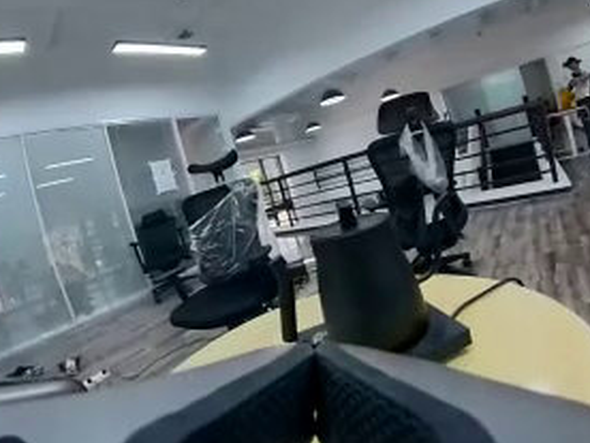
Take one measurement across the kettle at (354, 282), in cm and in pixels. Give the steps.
Physical size ≈ 11.4 cm
Endpoints: (320, 290), (412, 271)
Size in the image = √((412 − 320)² + (290 − 271)²) = 94 px
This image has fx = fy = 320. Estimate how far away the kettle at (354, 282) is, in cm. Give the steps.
Depth = focal length × physical size ÷ size in the image = 320 × 11.4 ÷ 94 = 38.8 cm
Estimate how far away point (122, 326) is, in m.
2.899
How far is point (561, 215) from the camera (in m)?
2.398
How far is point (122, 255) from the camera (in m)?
3.781
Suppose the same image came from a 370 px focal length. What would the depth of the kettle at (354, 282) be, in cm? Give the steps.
Depth = focal length × physical size ÷ size in the image = 370 × 11.4 ÷ 94 = 44.9 cm
